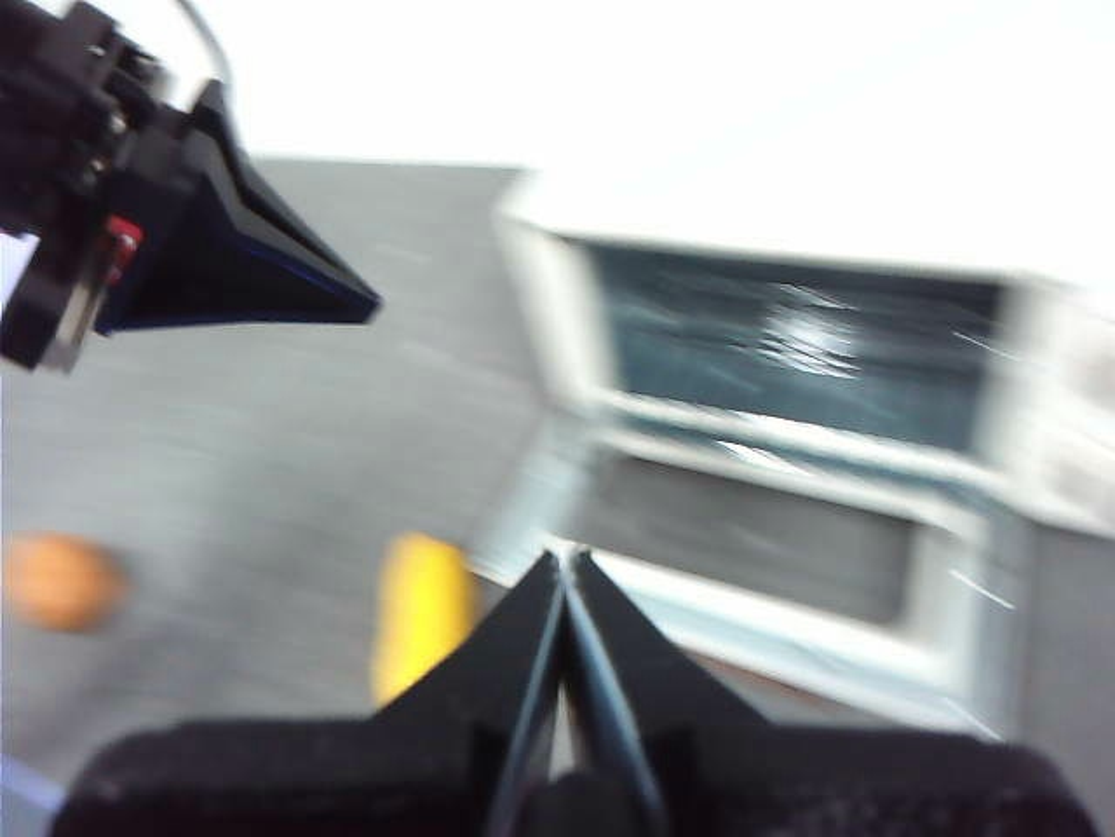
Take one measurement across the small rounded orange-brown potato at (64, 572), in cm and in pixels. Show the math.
Physical size: about 6.7 cm
Endpoints: (64, 534), (64, 630)
Apparent size = 630 - 534 = 96 px
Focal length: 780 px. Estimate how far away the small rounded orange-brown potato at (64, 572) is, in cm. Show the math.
Distance = focal length * physical size / apparent size = 780 * 6.7 / 96 = 54.4 cm
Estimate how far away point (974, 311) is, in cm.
40.8
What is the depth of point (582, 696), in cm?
10.6
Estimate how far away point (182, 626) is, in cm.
55.4
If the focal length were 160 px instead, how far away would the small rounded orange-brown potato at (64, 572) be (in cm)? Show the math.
Distance = focal length * physical size / apparent size = 160 * 6.7 / 96 = 11.2 cm
